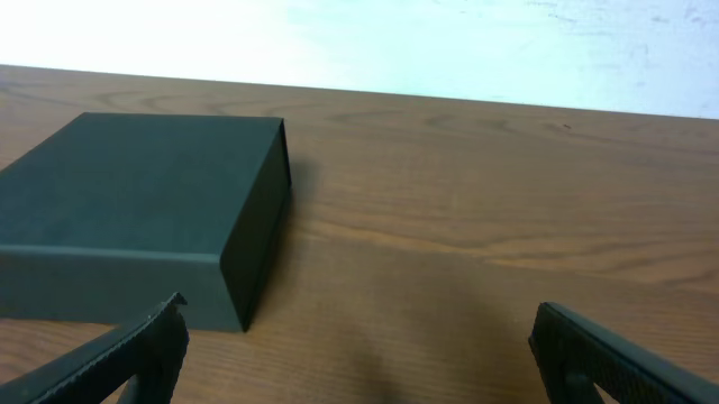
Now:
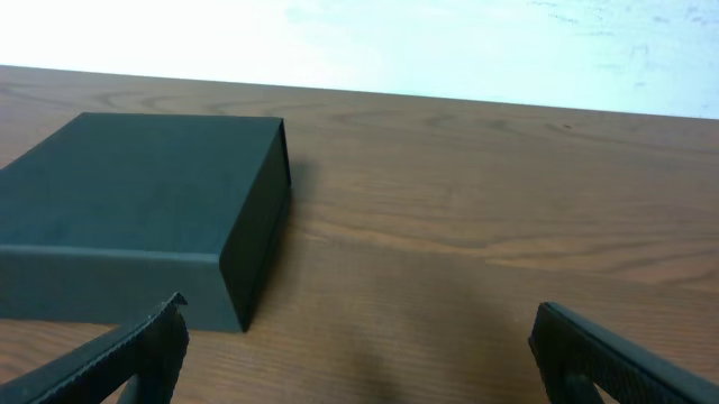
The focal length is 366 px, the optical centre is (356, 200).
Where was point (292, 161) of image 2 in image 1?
[292, 161]
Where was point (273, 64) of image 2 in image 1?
[273, 64]
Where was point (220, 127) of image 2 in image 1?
[221, 127]
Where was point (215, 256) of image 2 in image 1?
[215, 256]
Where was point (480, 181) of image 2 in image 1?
[480, 181]
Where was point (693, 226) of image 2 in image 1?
[692, 226]
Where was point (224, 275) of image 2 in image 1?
[224, 275]
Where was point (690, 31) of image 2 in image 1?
[689, 32]
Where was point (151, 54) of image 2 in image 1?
[151, 54]
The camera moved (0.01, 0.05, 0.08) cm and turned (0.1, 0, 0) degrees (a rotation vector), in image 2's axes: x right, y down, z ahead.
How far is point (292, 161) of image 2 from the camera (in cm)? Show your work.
Match in image 1: (292, 161)
Lens distortion: small
With the camera's turn undone = (292, 161) rotated by (-0.1, 0, 0) degrees = (292, 162)
Parallax in y = 162 - 161 = 1 px, too small to triangulate
Depth ~ 43.6 cm
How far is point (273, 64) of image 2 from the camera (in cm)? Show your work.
Match in image 1: (273, 64)
Lens distortion: small
With the camera's turn undone = (273, 64) rotated by (-0.1, 0, 0) degrees = (273, 65)
Parallax in y = 65 - 64 = 1 px, too small to triangulate
Depth ~ 60.6 cm
